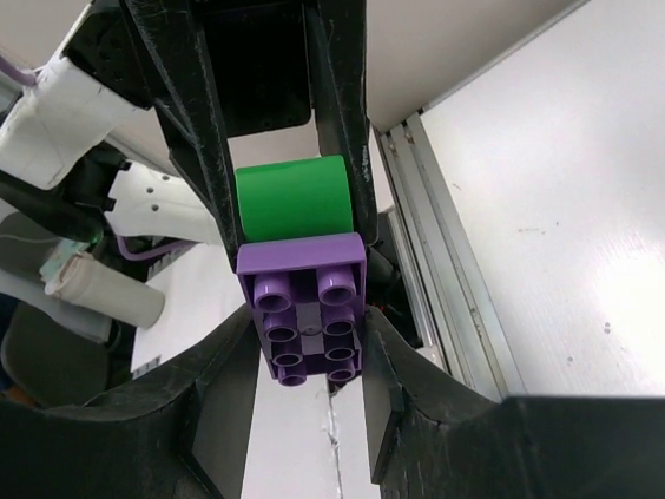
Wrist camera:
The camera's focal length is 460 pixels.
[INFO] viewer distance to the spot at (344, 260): 11 cm
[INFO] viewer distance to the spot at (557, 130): 51 cm
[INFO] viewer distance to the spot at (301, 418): 56 cm
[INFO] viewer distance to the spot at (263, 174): 13 cm
